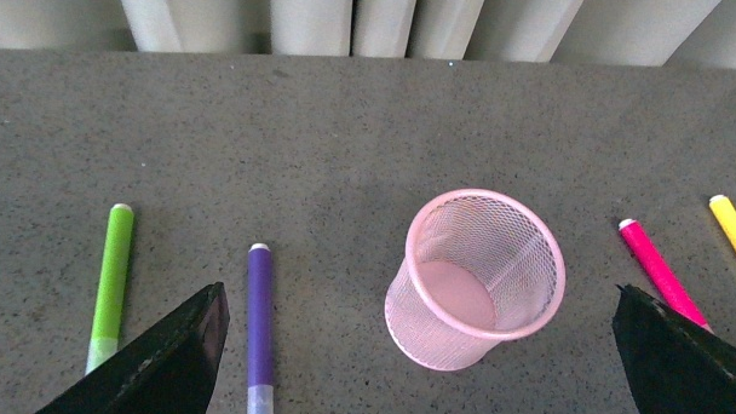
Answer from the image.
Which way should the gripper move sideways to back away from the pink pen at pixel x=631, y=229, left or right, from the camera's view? Left
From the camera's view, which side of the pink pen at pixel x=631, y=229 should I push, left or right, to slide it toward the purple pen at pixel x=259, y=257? Right
